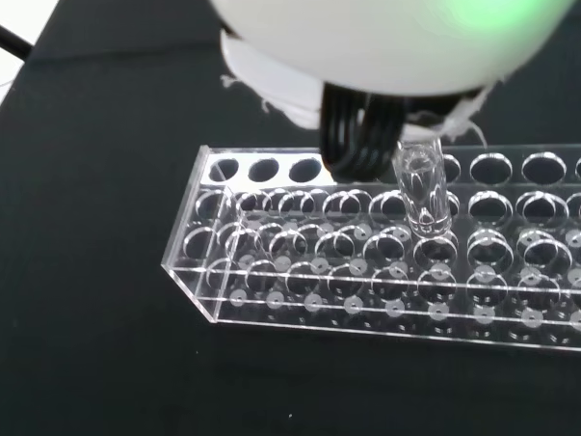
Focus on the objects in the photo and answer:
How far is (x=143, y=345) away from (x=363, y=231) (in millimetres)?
151

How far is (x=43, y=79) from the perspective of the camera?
1.728 ft

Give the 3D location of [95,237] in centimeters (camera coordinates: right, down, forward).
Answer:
(-13.7, 1.4, 41.5)

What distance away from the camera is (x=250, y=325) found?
1.149 feet

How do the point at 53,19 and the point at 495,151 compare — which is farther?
the point at 53,19

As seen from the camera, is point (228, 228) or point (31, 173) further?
point (31, 173)

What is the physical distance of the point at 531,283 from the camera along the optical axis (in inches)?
12.52

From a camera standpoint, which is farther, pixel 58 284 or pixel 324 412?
pixel 58 284

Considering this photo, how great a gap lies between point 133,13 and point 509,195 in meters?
0.383

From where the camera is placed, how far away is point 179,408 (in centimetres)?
33.3

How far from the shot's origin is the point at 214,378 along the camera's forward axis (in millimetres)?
338

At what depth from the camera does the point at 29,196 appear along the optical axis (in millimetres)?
453

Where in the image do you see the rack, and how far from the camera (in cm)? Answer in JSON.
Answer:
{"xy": [384, 267], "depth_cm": 34.3}

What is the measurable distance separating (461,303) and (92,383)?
0.221 m

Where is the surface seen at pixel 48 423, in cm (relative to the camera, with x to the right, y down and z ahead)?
(-14.1, 12.0, 34.7)

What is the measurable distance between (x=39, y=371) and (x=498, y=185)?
0.303m

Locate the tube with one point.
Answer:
(422, 190)

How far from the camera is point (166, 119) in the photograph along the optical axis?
18.25 inches

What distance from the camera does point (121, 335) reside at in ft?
1.206
